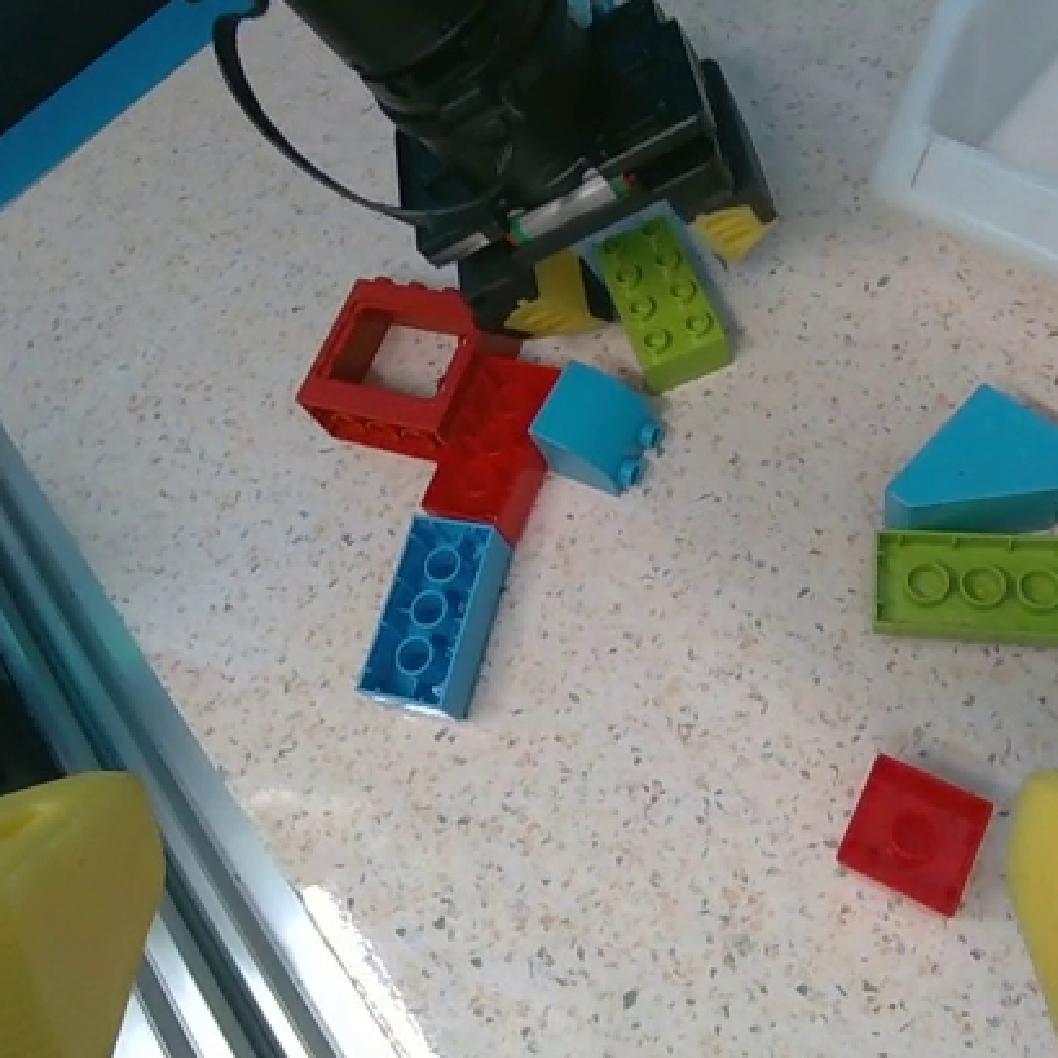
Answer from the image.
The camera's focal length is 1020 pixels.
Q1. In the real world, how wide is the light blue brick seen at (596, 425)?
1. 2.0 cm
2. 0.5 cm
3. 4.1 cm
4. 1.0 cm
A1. 3.

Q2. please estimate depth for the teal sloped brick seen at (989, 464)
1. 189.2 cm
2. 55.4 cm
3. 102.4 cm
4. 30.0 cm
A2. 4.

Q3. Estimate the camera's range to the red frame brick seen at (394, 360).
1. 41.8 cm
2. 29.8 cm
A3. 1.

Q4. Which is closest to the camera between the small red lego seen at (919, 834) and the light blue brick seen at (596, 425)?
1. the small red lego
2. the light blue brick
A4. 1.

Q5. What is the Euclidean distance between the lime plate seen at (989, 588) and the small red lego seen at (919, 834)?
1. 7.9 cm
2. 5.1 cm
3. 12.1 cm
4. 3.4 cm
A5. 1.

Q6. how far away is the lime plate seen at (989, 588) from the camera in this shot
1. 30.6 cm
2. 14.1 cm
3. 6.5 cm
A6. 1.

